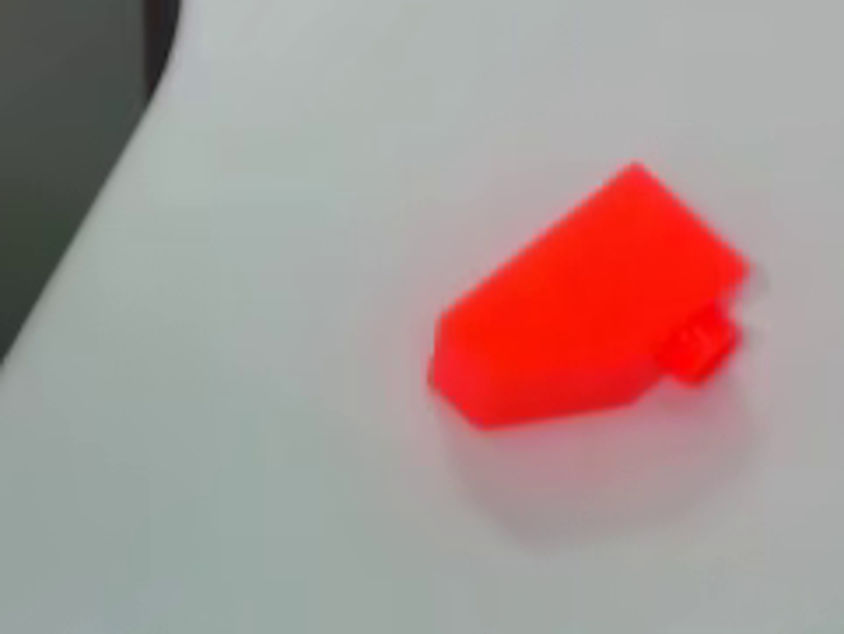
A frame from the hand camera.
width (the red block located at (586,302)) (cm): 2.1
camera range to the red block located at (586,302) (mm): 242
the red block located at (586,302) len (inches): 1.4
